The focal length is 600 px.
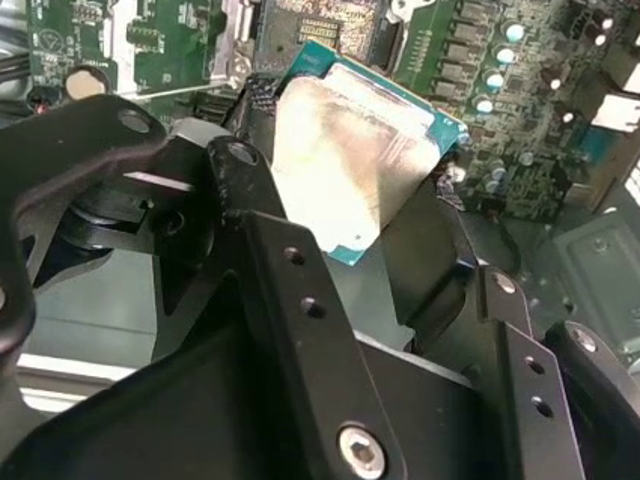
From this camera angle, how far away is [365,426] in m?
0.066

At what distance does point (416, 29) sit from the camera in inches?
11.27

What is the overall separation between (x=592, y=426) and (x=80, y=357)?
6.97 inches

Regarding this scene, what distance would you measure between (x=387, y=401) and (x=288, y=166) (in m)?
0.073

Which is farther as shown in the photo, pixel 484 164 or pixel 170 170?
pixel 484 164

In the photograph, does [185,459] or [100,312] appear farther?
[100,312]

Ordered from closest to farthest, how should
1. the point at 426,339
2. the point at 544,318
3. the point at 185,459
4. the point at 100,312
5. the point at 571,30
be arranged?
the point at 185,459 < the point at 426,339 < the point at 100,312 < the point at 571,30 < the point at 544,318

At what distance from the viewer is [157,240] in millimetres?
108

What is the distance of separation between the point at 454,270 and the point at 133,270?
0.183m

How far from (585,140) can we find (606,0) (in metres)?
0.075

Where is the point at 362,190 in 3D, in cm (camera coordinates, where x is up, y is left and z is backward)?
(1.3, -1.1, -15.0)

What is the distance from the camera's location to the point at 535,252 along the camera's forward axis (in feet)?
1.070

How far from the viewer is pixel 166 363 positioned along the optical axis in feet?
0.236

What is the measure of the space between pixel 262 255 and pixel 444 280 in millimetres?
56

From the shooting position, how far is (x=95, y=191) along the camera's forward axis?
98mm

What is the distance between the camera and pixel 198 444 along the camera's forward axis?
0.064 meters

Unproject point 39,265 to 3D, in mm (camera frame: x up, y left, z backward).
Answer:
(-4, 44, -93)

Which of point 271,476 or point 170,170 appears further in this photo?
point 170,170

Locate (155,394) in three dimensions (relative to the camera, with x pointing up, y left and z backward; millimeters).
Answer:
(-17, 18, -66)

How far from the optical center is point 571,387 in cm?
10.8

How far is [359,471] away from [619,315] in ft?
0.775

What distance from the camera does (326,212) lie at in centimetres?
15.4

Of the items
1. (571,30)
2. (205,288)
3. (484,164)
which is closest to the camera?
(205,288)
